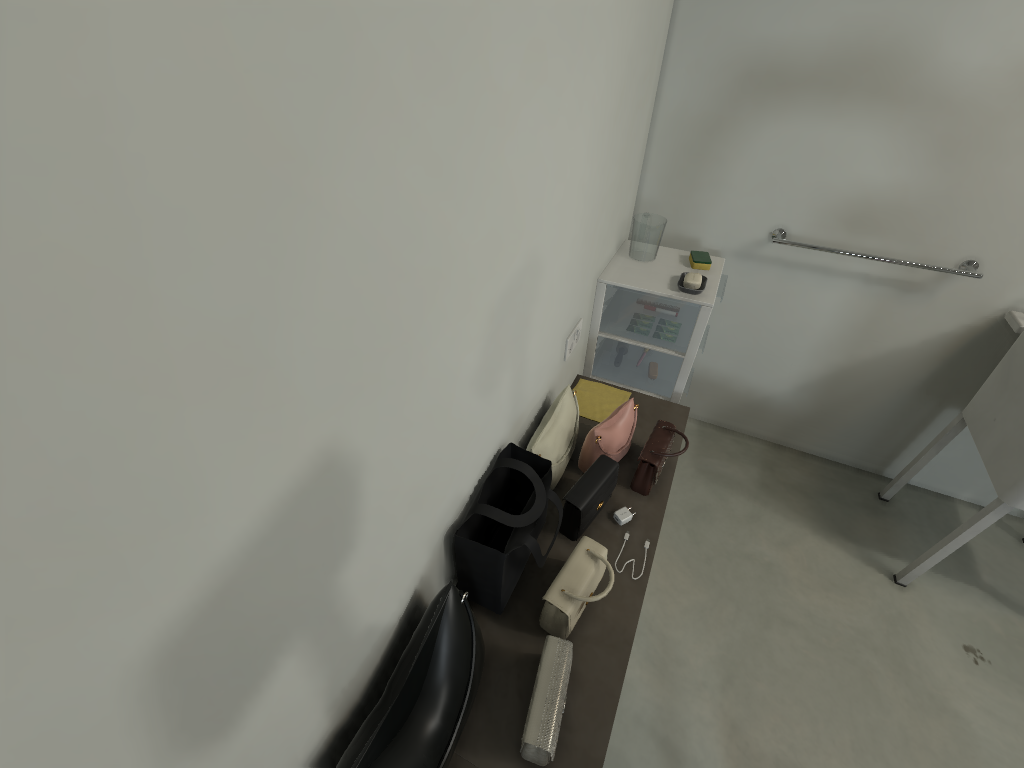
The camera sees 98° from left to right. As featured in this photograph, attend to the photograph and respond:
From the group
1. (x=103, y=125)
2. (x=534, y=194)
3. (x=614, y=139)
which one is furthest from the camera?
(x=614, y=139)

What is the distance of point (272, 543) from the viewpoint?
0.48 meters

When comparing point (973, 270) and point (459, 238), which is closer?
point (459, 238)

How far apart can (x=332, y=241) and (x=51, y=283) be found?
8.41 inches

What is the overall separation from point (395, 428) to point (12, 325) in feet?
1.37

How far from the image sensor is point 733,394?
212.2 cm

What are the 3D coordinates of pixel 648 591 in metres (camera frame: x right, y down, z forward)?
(0.493, 0.749, 1.615)

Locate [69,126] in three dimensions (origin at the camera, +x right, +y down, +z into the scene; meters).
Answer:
(-0.238, -0.139, 0.241)

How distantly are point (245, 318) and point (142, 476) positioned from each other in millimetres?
139

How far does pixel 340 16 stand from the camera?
368mm

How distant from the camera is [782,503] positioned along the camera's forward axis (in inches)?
75.32

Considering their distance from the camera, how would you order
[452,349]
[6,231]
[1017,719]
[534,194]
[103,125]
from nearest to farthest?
[6,231], [103,125], [452,349], [534,194], [1017,719]

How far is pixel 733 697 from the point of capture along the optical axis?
1.37m

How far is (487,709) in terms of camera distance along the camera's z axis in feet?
2.99

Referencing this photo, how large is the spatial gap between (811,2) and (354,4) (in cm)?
155.1

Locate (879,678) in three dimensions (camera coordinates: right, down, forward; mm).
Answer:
(1165, 933, 1417)

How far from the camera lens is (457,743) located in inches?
33.42

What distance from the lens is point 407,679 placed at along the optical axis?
29.39 inches

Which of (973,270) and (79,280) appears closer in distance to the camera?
(79,280)

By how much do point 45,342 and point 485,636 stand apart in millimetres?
987

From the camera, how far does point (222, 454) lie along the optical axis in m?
0.39

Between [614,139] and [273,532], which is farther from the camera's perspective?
[614,139]

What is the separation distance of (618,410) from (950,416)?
147.3 cm
